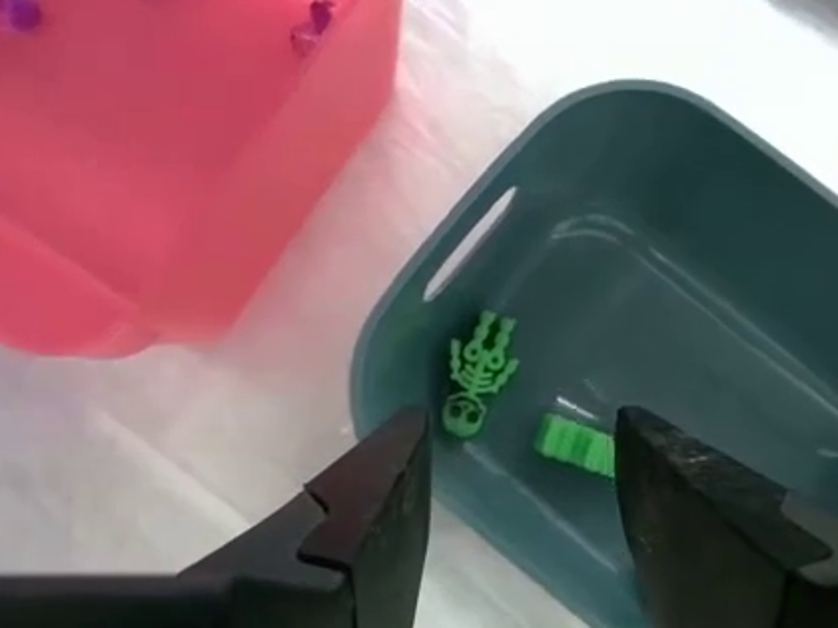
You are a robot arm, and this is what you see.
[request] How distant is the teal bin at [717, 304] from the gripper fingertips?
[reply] Approximately 10.0 cm
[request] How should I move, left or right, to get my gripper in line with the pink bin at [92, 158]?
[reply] Left
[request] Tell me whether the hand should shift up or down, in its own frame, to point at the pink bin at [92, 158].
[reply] Up
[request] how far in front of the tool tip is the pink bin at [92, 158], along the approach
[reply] Approximately 10.2 cm
